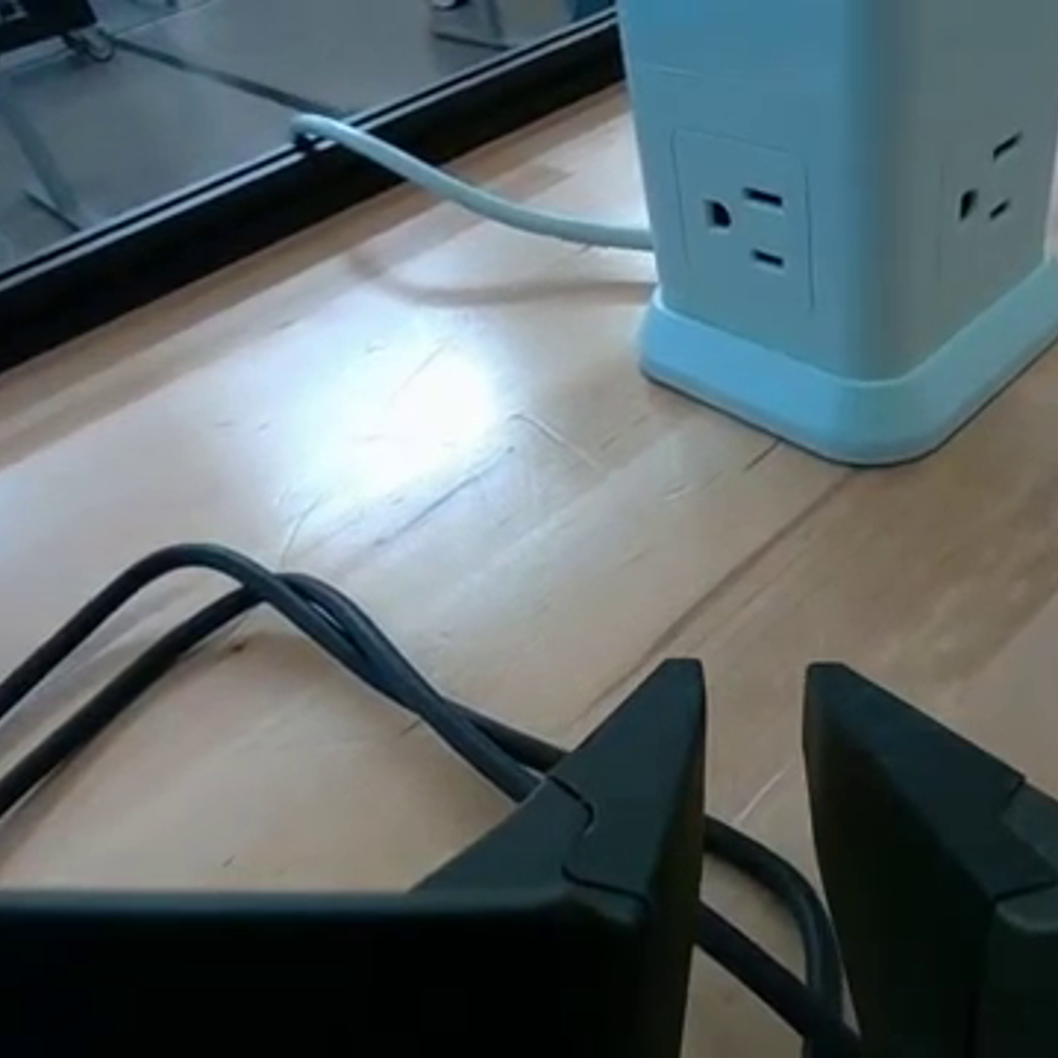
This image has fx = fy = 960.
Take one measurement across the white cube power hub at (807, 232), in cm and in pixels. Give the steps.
Physical size ~ 8.3 cm
Endpoints: (653, 232), (1044, 232)
Size in pixels = 1044 - 653 = 391 px
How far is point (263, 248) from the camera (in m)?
0.32
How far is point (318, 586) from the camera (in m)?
0.17
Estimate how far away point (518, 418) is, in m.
0.23
